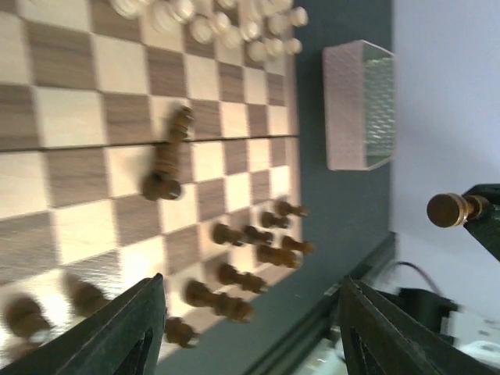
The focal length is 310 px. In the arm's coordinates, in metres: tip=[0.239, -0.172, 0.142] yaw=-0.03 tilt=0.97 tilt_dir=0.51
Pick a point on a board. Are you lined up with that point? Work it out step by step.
Board: at (94, 82)
Where the gripper would land if it went straight down: (95, 247)
Offset right in the image: about -0.003 m
Offset up in the image: about 0.088 m
Image right, in the arm's axes = (cos(yaw), sin(yaw)) = (cos(-0.03), sin(-0.03)) = (1.000, -0.030)
Image up, in the arm's axes = (-sin(yaw), cos(yaw)) = (0.030, 1.000)
Move = offset right * image right + offset up * image up = -0.003 * (1.000, -0.030) + 0.088 * (0.030, 1.000) = (0.000, 0.088) m
Target = tip + move = (0.239, -0.172) + (0.000, 0.088) = (0.239, -0.084) m
Length of the move = sqrt(0.000^2 + 0.088^2) = 0.088 m
Lined up (within 0.02 m)? 0.088 >= 0.02, so no
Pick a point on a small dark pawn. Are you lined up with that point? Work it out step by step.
Small dark pawn: at (269, 220)
Where the gripper would land if it went straight down: (95, 247)
Offset right in the image: about 0.151 m
Offset up in the image: about 0.003 m
Image right, in the arm's axes = (cos(yaw), sin(yaw)) = (cos(-0.03), sin(-0.03)) = (1.000, -0.030)
Image up, in the arm's axes = (-sin(yaw), cos(yaw)) = (0.030, 1.000)
Move = offset right * image right + offset up * image up = 0.151 * (1.000, -0.030) + 0.003 * (0.030, 1.000) = (0.151, -0.002) m
Target = tip + move = (0.239, -0.172) + (0.151, -0.002) = (0.390, -0.174) m
Length of the move = sqrt(0.151^2 + (-0.002)^2) = 0.151 m
Lined up (within 0.02 m)? 0.151 >= 0.02, so no
